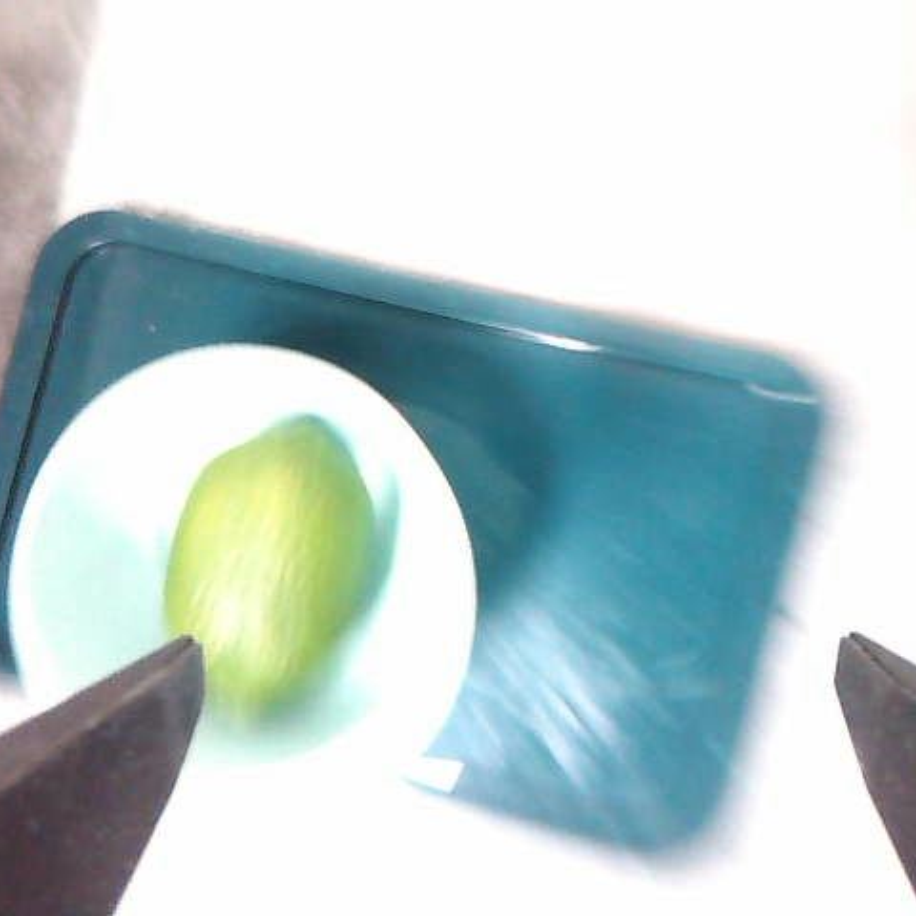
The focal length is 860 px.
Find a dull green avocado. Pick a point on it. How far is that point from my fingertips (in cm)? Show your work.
Where the fingertips would meet: pixel (526, 662), depth: about 12.3 cm
Dull green avocado: pixel (271, 542), depth: about 21.9 cm
Forward = object depth - fingertip depth = 21.9 - 12.3 = 9.6 cm
Right of the fingertips: about -6.4 cm
Down from the fingertips: about -0.7 cm
Total distance = sqrt(forward^2 + right^2 + down^2) = sqrt(9.6^2 + (-6.4)^2 + (-0.7)^2) = 11.6 cm
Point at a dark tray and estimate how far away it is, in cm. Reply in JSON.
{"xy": [624, 458], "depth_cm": 26.5}
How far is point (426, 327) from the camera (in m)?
0.274
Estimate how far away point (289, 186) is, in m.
0.284
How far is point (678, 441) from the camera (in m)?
0.263
